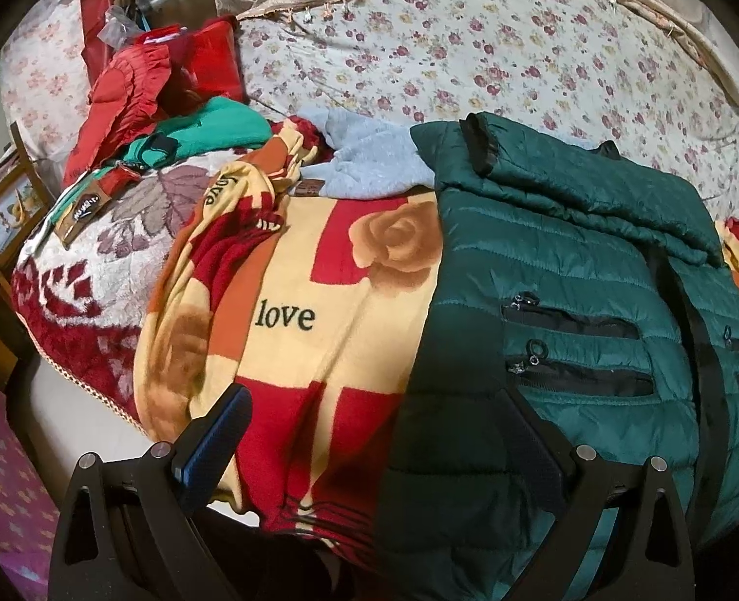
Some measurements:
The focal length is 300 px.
Of the blanket at (328,302) and the bedsheet at (474,63), nearest the camera position is the blanket.
The 3D distance between the quilted jacket at (561,263) and the blanket at (328,302) comes to 179 millimetres.
Between the quilted jacket at (561,263) and the point at (438,259), the nearer to the camera turns out to be the quilted jacket at (561,263).
The point at (475,71) is at a depth of 407 millimetres.
The point at (160,144) is at a depth of 298 millimetres.
In this image, the depth of the point at (396,326) is roughly 203 millimetres.
For the point at (305,363) versus the point at (483,536), closer to the camera is the point at (483,536).
The depth of the point at (476,253) is 186 millimetres.
